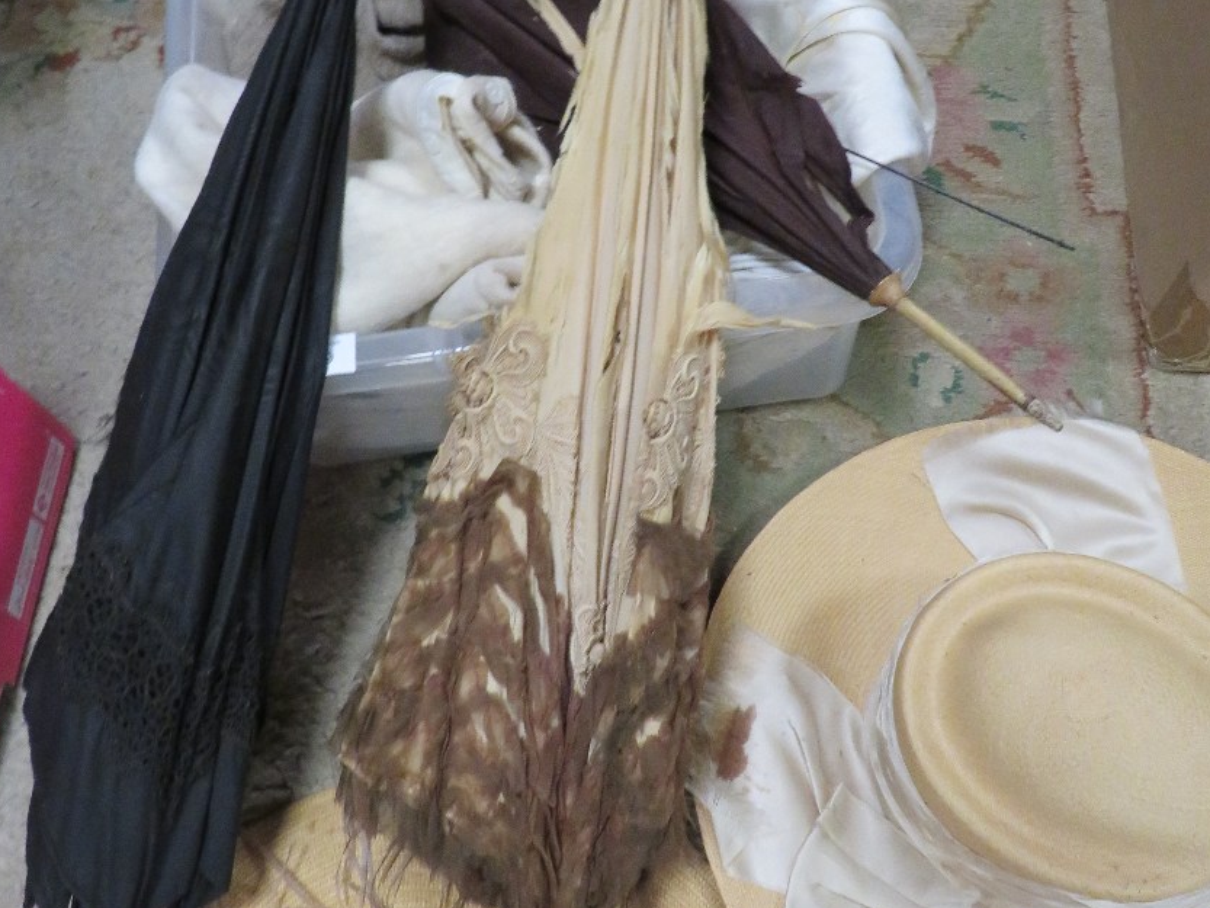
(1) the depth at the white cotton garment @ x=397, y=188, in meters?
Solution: It's roughly 0.783 m from the lens.
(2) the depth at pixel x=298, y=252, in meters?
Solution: It's roughly 0.738 m from the lens.
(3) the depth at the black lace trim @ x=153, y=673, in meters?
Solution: It's roughly 0.680 m from the lens.
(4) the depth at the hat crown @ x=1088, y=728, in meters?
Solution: It's roughly 0.560 m from the lens.
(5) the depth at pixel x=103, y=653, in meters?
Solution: It's roughly 0.680 m from the lens.
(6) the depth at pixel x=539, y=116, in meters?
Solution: It's roughly 0.813 m from the lens.
